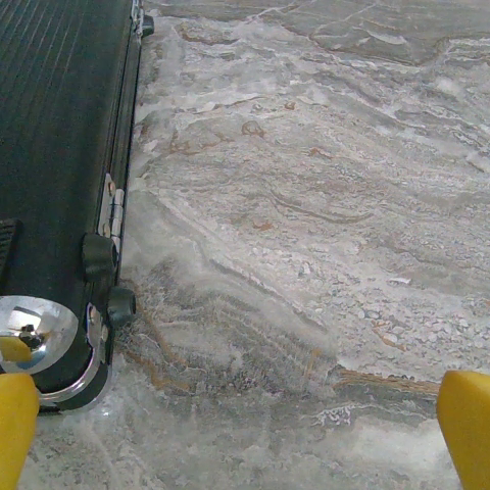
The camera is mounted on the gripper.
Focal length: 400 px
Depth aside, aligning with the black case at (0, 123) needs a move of 8 cm left and 5 cm up.
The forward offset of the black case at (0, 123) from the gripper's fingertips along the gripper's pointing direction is 7 cm.
